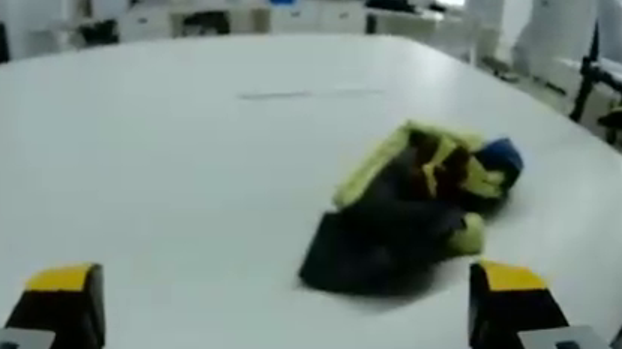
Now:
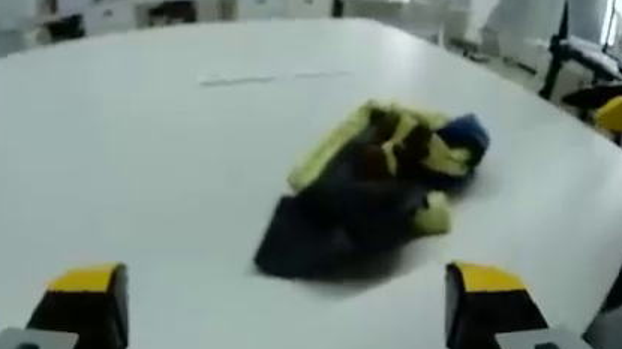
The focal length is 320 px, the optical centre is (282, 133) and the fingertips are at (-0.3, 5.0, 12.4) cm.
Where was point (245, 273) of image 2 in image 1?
[287, 286]
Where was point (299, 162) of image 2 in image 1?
[343, 180]
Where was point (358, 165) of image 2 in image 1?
[400, 185]
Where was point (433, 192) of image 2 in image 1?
[469, 213]
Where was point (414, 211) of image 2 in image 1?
[451, 232]
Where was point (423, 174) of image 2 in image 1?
[461, 196]
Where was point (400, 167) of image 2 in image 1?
[440, 188]
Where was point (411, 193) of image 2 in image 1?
[449, 214]
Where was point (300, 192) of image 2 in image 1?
[343, 209]
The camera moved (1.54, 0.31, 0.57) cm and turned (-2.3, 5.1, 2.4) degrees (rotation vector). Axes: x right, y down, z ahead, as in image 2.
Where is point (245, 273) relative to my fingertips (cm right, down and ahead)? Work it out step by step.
Same point in image 1: (287, 286)
Lens distortion: too large to triangulate
Estimated depth ~ 21.3 cm
Right of the camera ~ -2.7 cm
Down from the camera ~ 10.0 cm
From the fingertips = (right, down, depth) - fingertips = (-2.7, 10.0, 21.3) - (-0.3, 5.0, 12.4) = (-2.4, 5.0, 8.9) cm
If I closed now, would that point be between the fingertips? no
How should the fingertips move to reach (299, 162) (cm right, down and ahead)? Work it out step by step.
Same point in image 1: (343, 180)
Lens distortion: too large to triangulate
Estimated depth ~ 33.7 cm
Right of the camera = (x - centre x) * depth / focal length = (299 - 282) * 33.7 / 320 = 1.8 cm
Down from the camera = (y - centre y) * depth / focal length = (162 - 133) * 33.7 / 320 = 3.1 cm
From the fingertips = (right, down, depth) - fingertips = (1.8, 3.1, 33.7) - (-0.3, 5.0, 12.4) = (2.1, -1.9, 21.3) cm
If I closed now, would that point be between the fingertips? no
